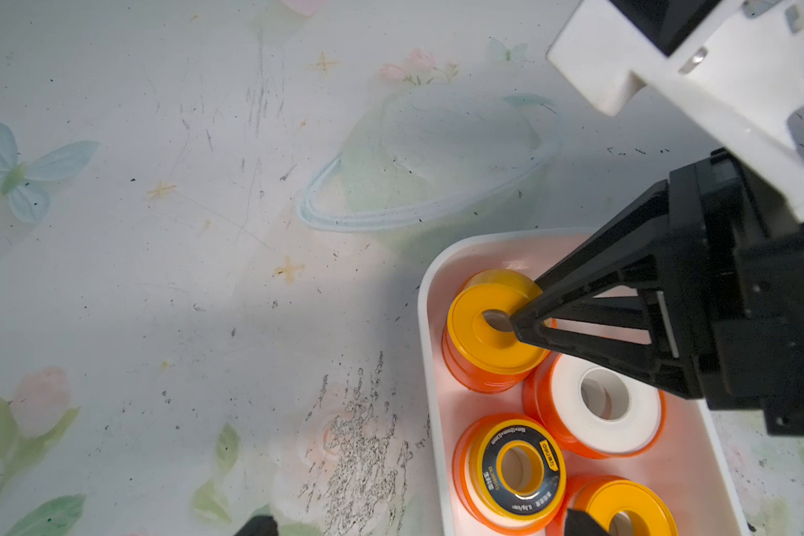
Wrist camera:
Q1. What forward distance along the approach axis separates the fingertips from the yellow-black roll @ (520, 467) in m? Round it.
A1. about 0.10 m

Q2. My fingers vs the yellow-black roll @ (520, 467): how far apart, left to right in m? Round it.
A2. right 0.07 m

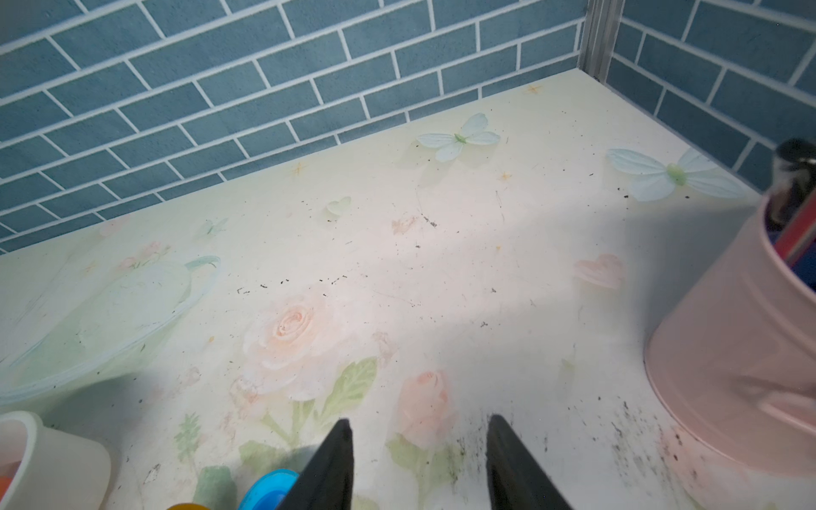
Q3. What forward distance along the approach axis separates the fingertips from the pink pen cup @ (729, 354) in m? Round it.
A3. about 0.04 m

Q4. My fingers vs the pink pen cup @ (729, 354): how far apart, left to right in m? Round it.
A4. right 0.14 m

